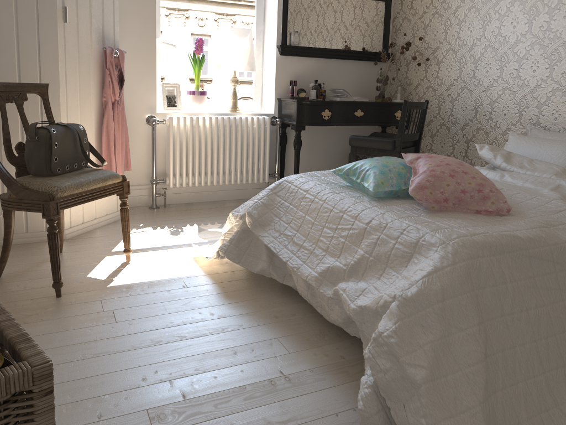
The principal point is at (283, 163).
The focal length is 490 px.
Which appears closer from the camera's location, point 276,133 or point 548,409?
point 548,409

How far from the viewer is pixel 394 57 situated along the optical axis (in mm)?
4337

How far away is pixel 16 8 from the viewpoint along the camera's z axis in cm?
255

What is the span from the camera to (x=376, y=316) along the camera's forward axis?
1401 mm

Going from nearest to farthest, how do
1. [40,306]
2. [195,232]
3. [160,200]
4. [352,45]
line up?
[40,306] → [195,232] → [160,200] → [352,45]

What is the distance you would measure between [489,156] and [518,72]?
82cm

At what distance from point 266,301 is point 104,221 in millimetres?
1493

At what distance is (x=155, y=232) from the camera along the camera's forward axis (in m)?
3.01

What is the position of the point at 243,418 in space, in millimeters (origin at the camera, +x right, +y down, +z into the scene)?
(-111, 714, 1365)

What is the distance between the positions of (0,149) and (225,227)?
129 cm

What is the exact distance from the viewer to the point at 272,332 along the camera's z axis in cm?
184

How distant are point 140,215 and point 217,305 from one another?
4.99 feet

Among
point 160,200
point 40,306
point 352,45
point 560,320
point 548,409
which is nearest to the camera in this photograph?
point 548,409

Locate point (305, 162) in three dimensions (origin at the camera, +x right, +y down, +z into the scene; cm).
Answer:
(19, -1, 419)

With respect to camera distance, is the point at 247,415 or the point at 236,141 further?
the point at 236,141

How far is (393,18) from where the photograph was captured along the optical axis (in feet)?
14.2

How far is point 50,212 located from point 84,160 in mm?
436

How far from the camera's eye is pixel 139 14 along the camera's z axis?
3424 millimetres

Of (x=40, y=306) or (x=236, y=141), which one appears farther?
(x=236, y=141)

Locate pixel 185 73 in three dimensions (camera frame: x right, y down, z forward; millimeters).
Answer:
(-776, -711, 3880)

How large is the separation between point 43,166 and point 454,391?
184 cm

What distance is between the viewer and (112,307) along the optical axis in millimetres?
2001

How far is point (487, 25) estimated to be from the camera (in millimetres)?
3406
